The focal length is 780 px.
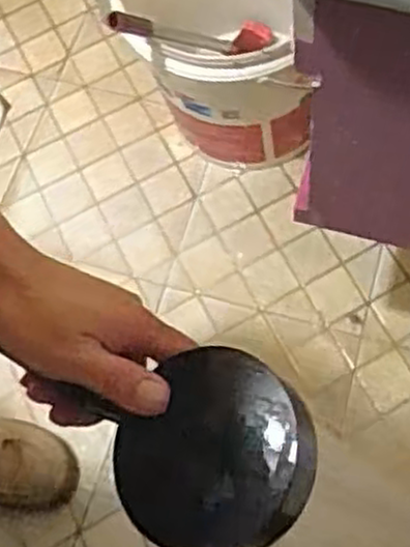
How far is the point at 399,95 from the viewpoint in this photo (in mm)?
537

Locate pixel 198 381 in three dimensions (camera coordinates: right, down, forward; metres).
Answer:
(-0.003, 0.049, 0.373)

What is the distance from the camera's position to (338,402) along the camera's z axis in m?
1.131

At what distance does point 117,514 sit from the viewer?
1.094 meters

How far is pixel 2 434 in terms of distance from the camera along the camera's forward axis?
111.0 cm

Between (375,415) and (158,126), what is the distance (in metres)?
0.569

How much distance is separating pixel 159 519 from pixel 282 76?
687 millimetres

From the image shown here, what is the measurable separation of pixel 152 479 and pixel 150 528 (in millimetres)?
20

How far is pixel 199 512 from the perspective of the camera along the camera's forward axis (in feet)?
1.163

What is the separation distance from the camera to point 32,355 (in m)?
0.387

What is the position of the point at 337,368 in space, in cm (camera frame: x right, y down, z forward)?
(19.1, 13.4, 113.9)

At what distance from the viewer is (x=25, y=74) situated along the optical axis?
1.351 m

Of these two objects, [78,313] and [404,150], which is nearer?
[78,313]

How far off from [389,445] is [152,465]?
800 mm

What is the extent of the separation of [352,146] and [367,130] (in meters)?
0.031

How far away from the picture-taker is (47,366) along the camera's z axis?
387mm

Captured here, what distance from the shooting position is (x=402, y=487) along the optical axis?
42.77 inches

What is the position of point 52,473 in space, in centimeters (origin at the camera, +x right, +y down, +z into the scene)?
(-19.9, 25.9, 109.1)

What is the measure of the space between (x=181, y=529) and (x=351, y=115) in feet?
1.144
